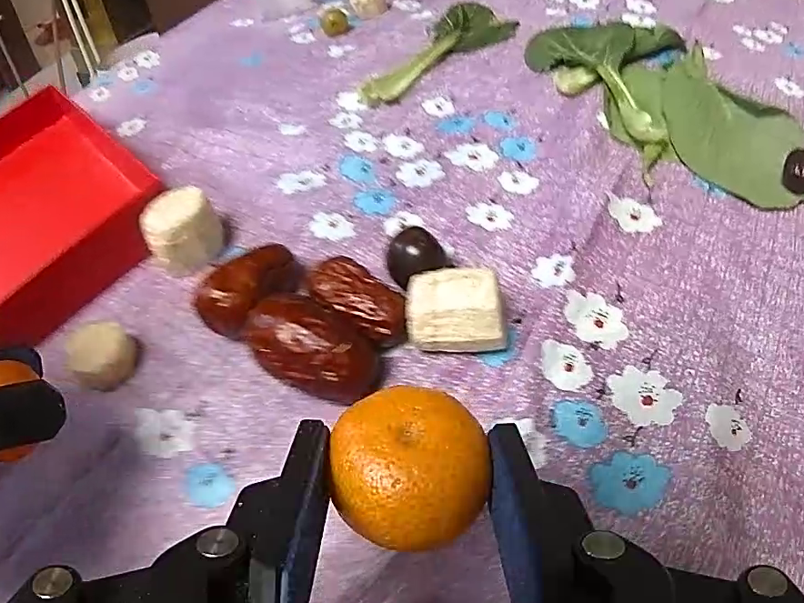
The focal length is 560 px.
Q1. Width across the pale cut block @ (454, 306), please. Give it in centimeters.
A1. 3.3 centimeters

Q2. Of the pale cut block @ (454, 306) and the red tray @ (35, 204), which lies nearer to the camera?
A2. the pale cut block

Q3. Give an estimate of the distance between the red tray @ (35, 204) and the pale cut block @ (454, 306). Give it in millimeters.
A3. 300 millimeters

